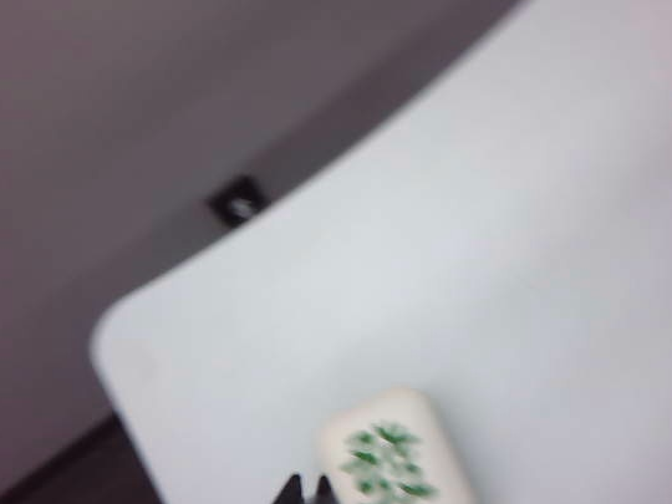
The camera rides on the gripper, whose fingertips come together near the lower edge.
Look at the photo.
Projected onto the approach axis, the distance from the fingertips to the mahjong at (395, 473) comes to 18.9 centimetres.
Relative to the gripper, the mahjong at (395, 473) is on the right.
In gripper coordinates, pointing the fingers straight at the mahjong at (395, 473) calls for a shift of 2.9 centimetres right and 20.9 centimetres down.
